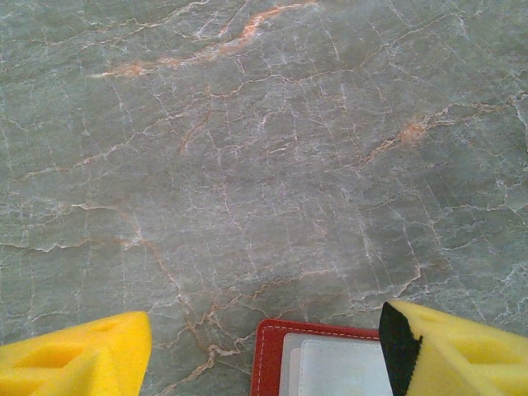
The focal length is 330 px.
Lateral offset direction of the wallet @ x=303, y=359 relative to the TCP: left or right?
right

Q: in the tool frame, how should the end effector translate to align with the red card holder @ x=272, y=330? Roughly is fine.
right by 0 inches / down by 2 inches

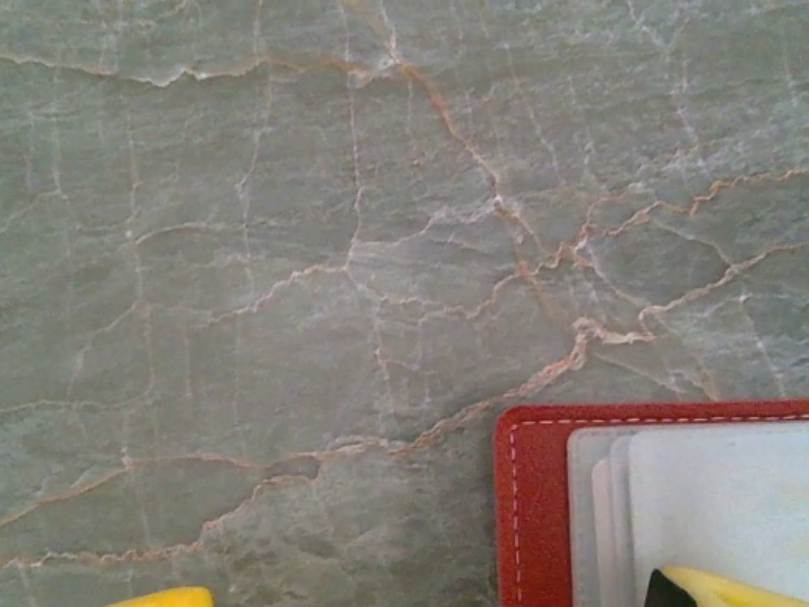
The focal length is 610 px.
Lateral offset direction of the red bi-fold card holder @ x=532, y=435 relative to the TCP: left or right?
right

